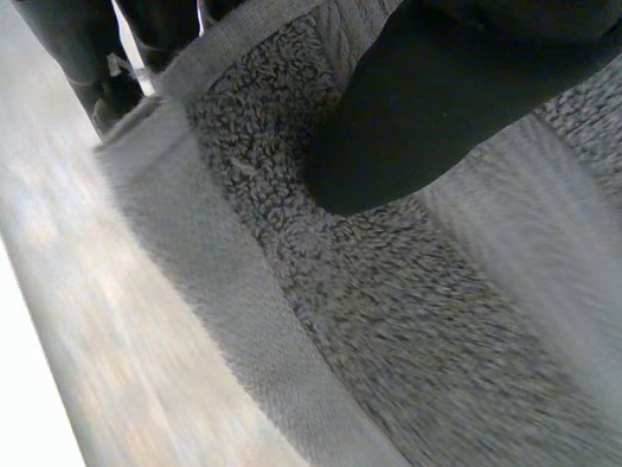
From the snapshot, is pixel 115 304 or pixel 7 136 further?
pixel 7 136

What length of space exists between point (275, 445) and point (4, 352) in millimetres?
369

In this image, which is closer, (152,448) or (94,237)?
(152,448)

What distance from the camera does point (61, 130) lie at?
77.2 centimetres

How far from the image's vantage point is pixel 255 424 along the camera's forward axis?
1.761 feet

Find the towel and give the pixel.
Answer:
[393, 331]

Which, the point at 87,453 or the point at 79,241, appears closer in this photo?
the point at 87,453

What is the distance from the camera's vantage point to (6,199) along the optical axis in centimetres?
73.9

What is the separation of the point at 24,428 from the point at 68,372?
0.085m

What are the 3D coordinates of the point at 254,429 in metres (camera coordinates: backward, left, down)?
(-0.535, 0.066, 0.226)

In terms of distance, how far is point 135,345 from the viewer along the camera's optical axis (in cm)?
60.2

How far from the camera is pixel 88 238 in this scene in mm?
681

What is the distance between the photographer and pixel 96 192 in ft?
2.322

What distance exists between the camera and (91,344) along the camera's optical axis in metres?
0.614

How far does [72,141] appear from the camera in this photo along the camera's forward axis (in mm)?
758

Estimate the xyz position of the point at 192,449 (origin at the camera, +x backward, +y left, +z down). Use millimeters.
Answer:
(-539, 138, 252)

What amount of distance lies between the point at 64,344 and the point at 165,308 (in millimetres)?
150

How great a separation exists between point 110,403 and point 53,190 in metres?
0.357
